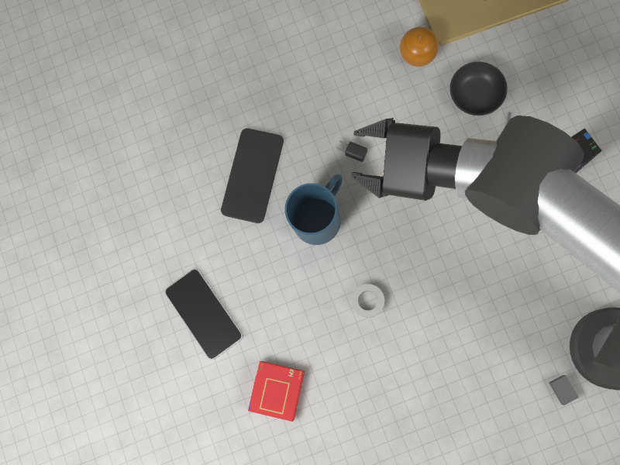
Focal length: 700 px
<question>Now find how far the box at <276, 390> is from the bowl at <478, 88>.</question>
<answer>60.5 cm</answer>
<question>Would the box at <276, 390> be more than 60 cm from the camera in this shot? (yes/no)</question>
<answer>Yes</answer>
<question>depth of the mug at <315, 211></question>
<answer>117.6 cm</answer>
<question>Give me the depth of the plug at <354, 151>.</question>
<answer>116.9 cm</answer>
